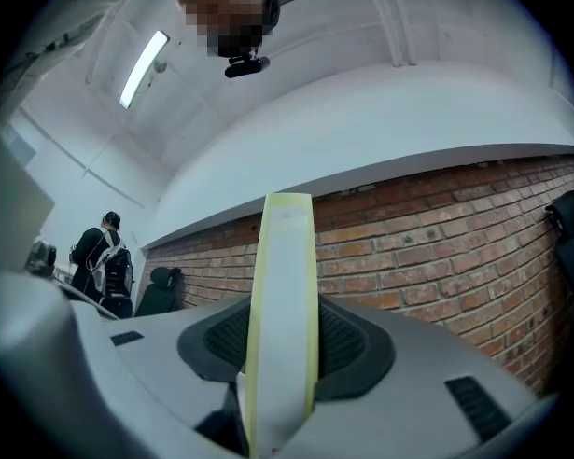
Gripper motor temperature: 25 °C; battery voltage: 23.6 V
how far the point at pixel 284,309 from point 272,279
2.0 centimetres
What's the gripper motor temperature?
25 °C
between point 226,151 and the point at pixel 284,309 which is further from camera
point 226,151
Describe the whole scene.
A gripper with black pads holds a long, pale object with yellow edges upright in the middle of the view. Behind it are a brick wall and a white ceiling with a lit lamp. A person in dark clothes with a cap and a backpack stands on the left, and part of another person's head, pixelated, shows at the top.
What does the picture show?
A wide-angle view from a gripper holding a pale, yellow-edged flat object in a room with a brick wall.
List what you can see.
A pale object with yellow edges, black gripper pads, a brick wall, a ceiling light, black chairs, and a person wearing a cap and a backpack.
